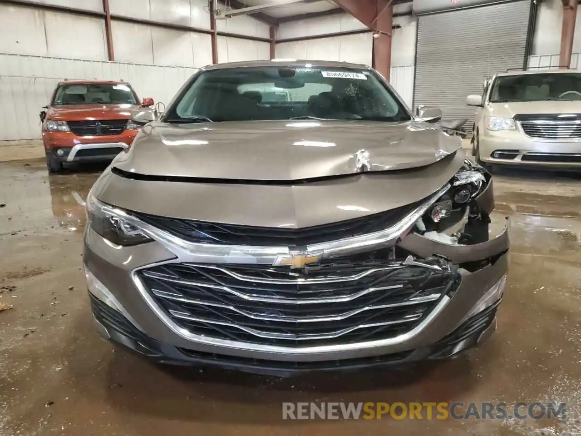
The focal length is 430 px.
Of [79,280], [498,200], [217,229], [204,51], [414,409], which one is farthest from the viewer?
[204,51]

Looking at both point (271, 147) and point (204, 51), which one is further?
point (204, 51)

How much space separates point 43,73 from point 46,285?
10.4 meters

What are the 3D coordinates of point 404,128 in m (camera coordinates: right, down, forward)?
(0.51, -0.40, 1.94)

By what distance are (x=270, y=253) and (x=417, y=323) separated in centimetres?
51

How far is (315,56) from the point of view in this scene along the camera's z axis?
627 inches

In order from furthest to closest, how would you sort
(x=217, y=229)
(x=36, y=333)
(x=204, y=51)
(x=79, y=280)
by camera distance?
1. (x=204, y=51)
2. (x=79, y=280)
3. (x=36, y=333)
4. (x=217, y=229)

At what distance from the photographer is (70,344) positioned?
194cm

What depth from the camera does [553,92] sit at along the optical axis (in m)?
5.95

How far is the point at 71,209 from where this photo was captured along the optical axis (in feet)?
14.6

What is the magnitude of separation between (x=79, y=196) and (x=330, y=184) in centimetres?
448

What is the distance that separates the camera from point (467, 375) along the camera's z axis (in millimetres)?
1687

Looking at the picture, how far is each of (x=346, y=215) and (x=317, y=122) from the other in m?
0.91

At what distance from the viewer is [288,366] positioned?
1.33 meters

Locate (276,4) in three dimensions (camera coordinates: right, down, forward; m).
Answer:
(-0.39, -5.94, 12.08)

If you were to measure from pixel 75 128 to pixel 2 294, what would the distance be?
4.25m

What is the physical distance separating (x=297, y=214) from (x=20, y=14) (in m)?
12.2

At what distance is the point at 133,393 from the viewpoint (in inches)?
62.7

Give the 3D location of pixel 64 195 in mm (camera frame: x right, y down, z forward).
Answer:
(-2646, -257, 5066)

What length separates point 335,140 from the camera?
5.31 feet

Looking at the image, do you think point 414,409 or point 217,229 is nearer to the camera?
point 217,229

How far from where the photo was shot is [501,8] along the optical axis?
36.4ft

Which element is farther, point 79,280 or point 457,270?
point 79,280
